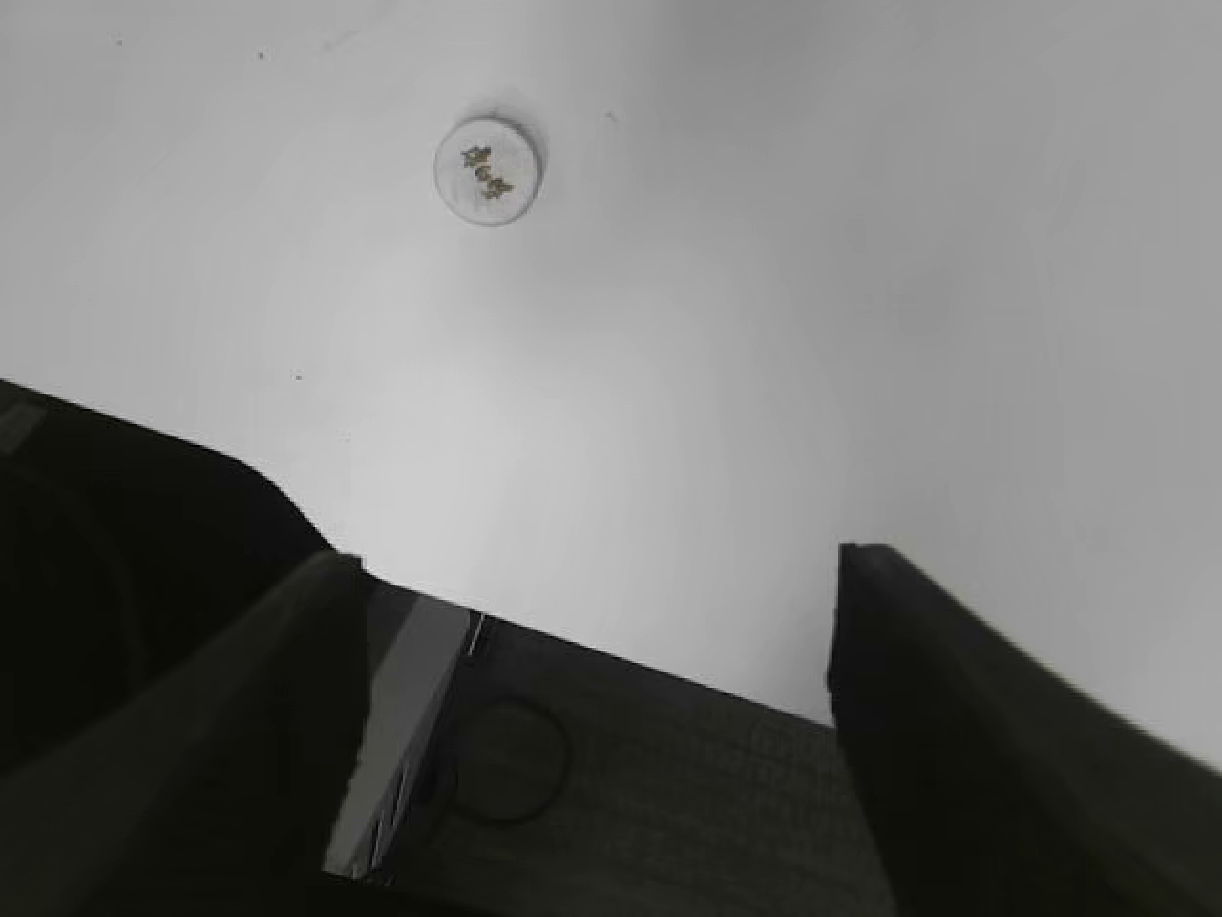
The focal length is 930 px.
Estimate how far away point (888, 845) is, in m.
0.11
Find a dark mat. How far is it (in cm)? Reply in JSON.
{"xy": [726, 784], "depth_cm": 119.0}
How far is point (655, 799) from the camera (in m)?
1.20
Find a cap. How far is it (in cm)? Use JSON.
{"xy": [489, 172], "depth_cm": 26.1}
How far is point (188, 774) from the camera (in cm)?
7.2
